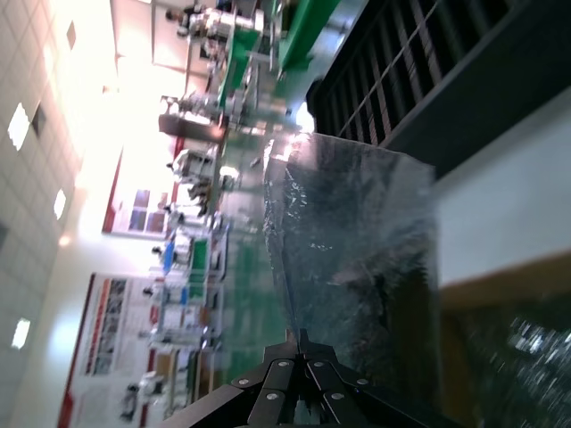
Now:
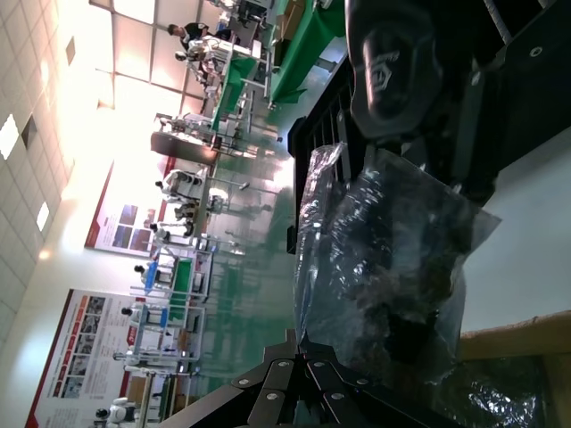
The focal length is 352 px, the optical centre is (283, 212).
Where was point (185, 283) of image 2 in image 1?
[202, 262]
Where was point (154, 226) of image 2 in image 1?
[168, 207]
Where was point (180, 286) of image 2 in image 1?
[198, 265]
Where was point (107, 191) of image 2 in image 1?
[119, 176]
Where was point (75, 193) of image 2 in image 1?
[88, 179]
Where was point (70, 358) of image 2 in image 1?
[98, 338]
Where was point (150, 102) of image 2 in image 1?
[154, 84]
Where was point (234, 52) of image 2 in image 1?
[236, 24]
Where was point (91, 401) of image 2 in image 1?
[121, 377]
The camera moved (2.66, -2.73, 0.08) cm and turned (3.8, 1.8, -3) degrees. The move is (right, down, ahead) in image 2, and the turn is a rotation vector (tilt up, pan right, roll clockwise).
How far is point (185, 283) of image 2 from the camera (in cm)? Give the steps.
Same point in image 1: (202, 262)
Lens distortion: small
With the camera's turn undone = (202, 262) rotated by (-3.8, -1.8, 3) degrees = (186, 282)
Shift in x = 186 - 185 = 1 px, too small to triangulate
Estimated depth ≈ 644.1 cm
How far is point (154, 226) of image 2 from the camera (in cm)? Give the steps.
Same point in image 1: (168, 207)
Lens distortion: small
With the camera's turn undone = (168, 207) rotated by (-3.8, -1.8, 3) degrees = (155, 224)
Shift in y = 224 - 226 = -2 px, too small to triangulate
Estimated depth ≈ 705.0 cm
